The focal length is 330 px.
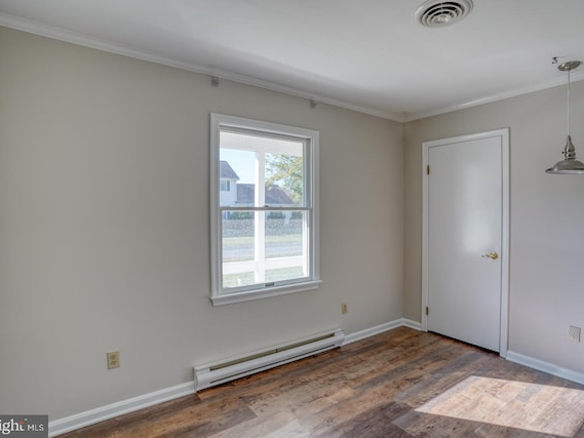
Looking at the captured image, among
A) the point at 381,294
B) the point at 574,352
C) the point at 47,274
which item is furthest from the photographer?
the point at 381,294

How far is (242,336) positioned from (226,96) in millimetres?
1957

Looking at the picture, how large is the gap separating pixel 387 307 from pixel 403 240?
0.82 m

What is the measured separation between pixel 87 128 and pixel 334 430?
8.05ft

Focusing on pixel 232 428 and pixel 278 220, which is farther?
pixel 278 220

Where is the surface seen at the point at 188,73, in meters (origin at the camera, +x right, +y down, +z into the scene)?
(-0.76, -1.08, 2.49)

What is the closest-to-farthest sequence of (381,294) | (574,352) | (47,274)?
(47,274) < (574,352) < (381,294)

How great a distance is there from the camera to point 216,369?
261cm

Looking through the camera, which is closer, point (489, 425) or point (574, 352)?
point (489, 425)

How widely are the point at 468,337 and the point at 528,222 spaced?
1323mm

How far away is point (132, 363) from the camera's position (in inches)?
91.3

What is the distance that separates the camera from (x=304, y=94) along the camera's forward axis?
3064 mm

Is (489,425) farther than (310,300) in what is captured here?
No

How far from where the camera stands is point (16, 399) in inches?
78.4

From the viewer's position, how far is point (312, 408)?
7.52 ft

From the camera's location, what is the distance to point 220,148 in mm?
2673

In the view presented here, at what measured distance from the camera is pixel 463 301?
11.1 ft

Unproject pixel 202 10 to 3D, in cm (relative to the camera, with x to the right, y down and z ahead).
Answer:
(-48, -113, 183)

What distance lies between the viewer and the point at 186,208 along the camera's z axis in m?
2.49

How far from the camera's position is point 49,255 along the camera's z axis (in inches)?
81.0

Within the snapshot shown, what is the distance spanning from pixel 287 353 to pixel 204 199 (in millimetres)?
1529

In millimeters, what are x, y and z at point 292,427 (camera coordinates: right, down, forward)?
(2, 1320, 2104)

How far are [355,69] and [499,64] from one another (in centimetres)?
107
